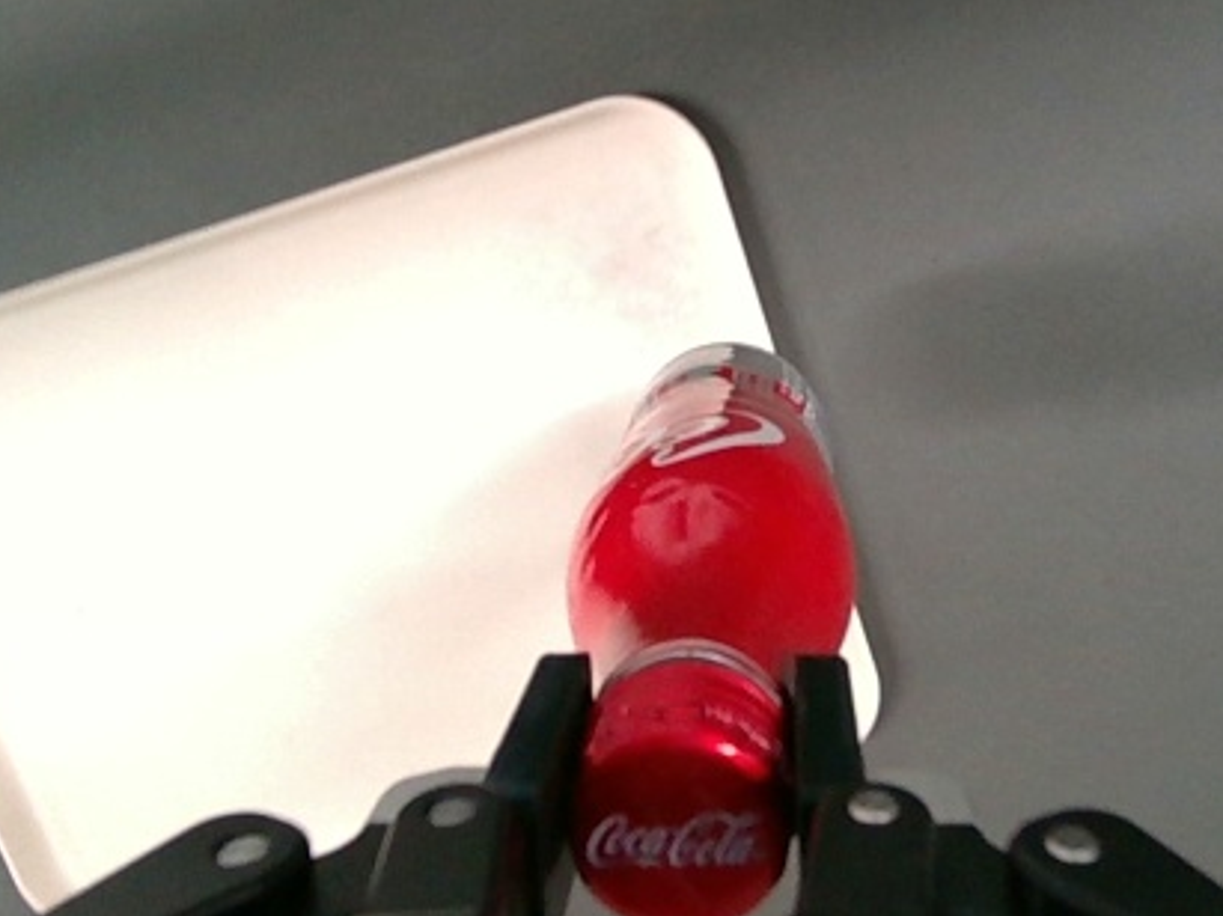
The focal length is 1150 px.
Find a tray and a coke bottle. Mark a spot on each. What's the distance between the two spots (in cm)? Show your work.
Tray: at (215, 504), depth ≈ 44.3 cm
Coke bottle: at (712, 563), depth ≈ 17.7 cm
Gap across the image ≈ 20.4 cm
Depth gap = 44.3 − 17.7 = 26.6 cm
Total distance = √(gap across the image² + depth gap²) = √(20.4² + 26.6²) = 33.5 cm
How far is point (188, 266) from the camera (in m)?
0.427
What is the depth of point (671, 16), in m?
0.398
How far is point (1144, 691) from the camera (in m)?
0.431
